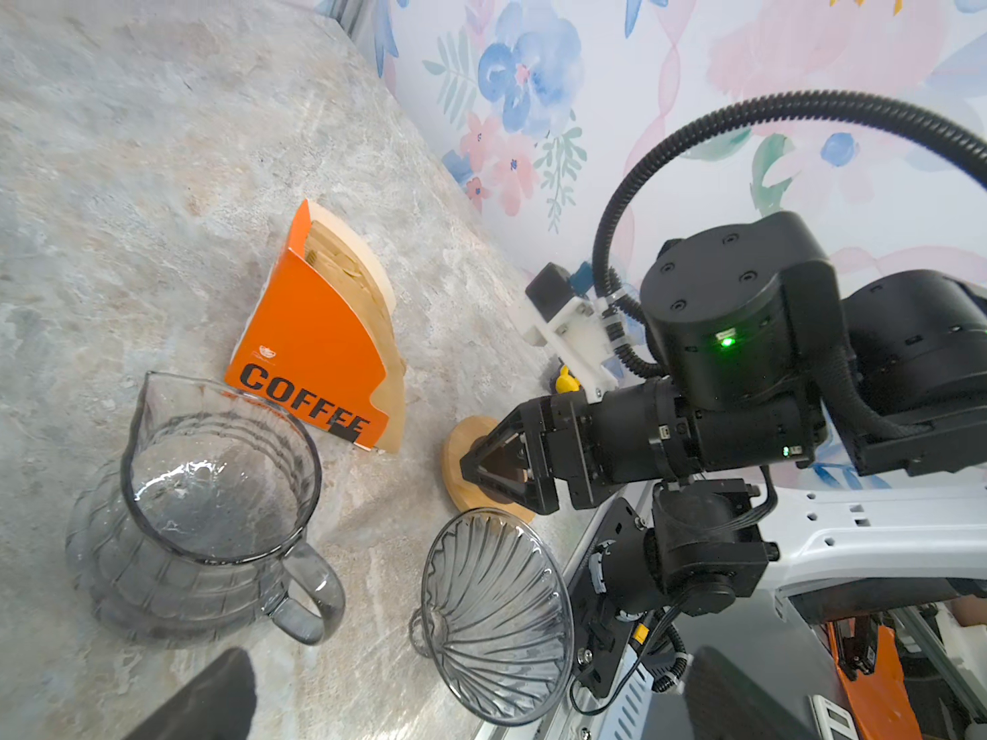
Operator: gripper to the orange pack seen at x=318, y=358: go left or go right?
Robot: left
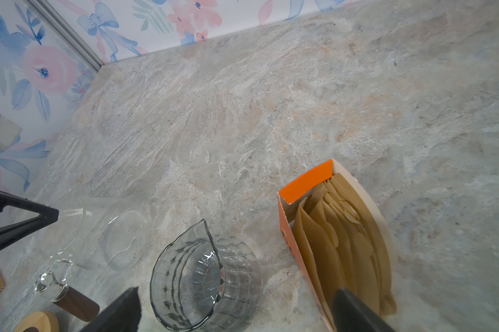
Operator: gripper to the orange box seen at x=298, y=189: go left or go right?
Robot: right
